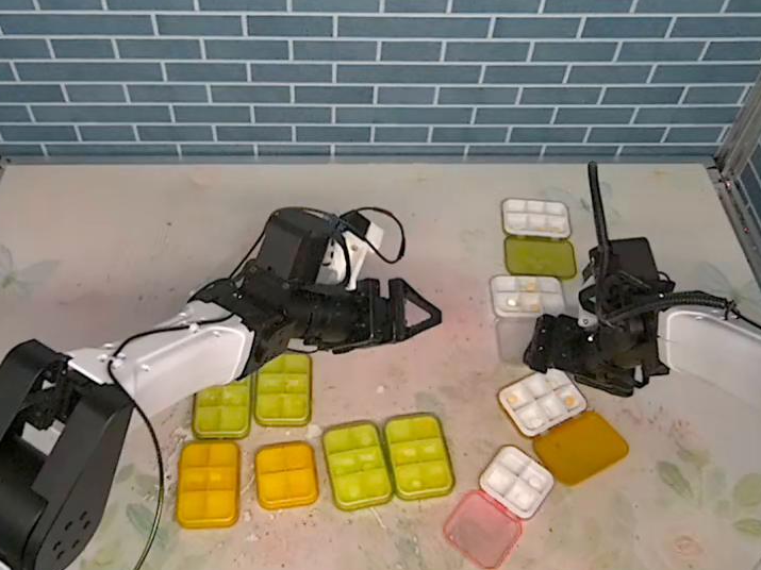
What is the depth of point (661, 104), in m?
1.196
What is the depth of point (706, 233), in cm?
117.0
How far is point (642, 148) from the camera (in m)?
1.268
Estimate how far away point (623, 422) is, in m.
0.960
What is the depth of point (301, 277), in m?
0.751
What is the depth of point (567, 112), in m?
1.203
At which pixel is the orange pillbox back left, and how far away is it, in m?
(209, 473), 0.902 m
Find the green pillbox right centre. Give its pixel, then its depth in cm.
(417, 446), 92.1 cm
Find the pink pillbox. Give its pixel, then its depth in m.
(516, 485), 0.897 m
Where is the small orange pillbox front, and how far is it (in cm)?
(286, 476), 90.0 cm
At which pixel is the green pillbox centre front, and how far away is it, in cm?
(361, 471), 89.8 cm
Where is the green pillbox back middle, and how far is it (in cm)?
(283, 380), 97.3 cm
